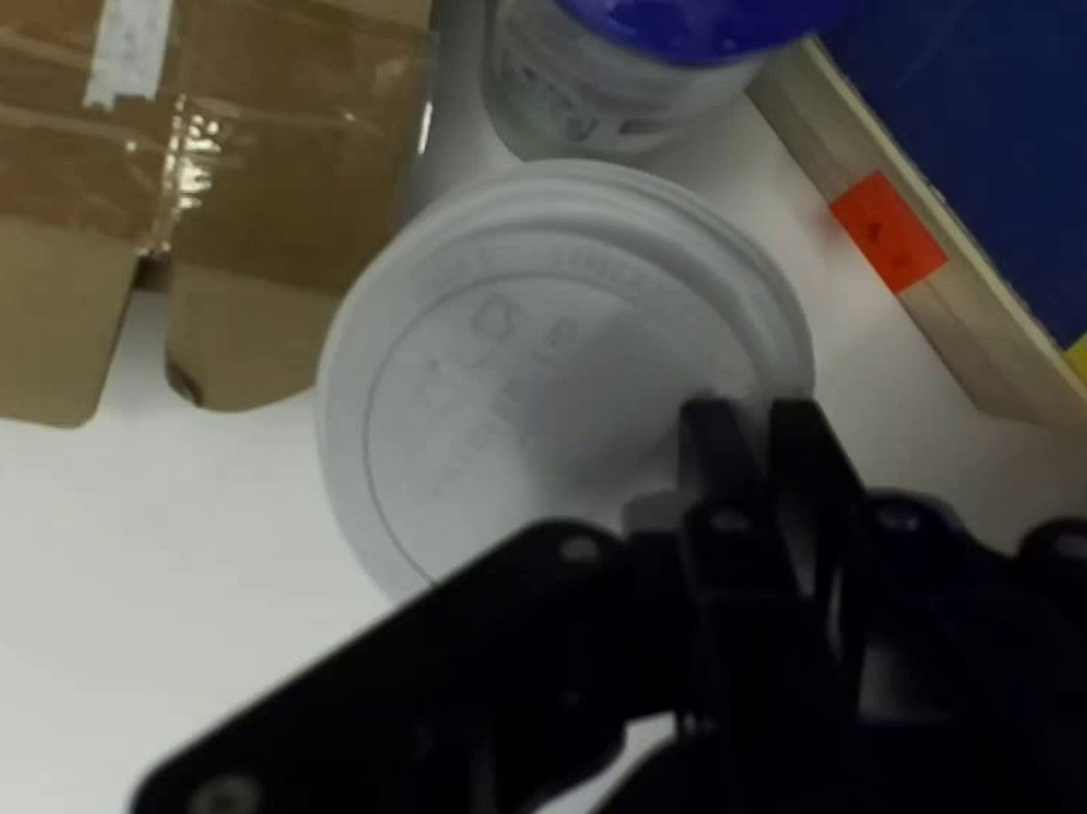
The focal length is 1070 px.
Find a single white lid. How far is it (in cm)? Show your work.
Pixel: (516, 381)
Edges: (325, 487), (735, 231)
Apparent size = √((735 − 325)² + (487 − 231)²) = 483 px
Real size ≈ 8.2 cm
Distance from the camera = focal length × real size / apparent size = 1070 × 8.2 / 483 = 18.2 cm
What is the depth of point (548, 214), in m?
0.173
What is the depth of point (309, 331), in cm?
21.1
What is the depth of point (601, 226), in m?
0.173
